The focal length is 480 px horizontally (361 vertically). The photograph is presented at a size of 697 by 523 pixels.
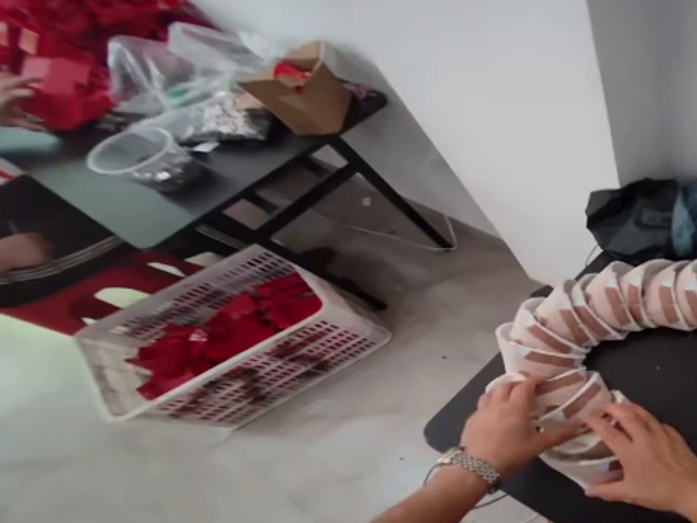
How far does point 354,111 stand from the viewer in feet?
3.807

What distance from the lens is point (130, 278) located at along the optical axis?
2.018m

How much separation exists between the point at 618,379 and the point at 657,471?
0.195m

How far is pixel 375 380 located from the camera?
1.581 meters

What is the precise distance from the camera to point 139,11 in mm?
1557

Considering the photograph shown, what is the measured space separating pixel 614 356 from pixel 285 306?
1248mm

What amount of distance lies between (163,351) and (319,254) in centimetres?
59.3

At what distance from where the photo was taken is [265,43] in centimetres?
117.2

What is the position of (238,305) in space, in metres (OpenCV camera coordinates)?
(-0.312, 0.195, 1.910)

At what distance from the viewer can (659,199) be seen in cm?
55.8

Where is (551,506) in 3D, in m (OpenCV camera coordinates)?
(0.203, 0.387, 0.503)

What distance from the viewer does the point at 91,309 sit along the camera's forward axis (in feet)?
7.228

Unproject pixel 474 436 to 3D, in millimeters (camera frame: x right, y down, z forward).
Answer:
(102, 226, 459)

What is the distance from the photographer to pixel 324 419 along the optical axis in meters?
1.587

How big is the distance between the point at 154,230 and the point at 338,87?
498mm

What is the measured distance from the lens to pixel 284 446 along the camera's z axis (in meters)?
1.622
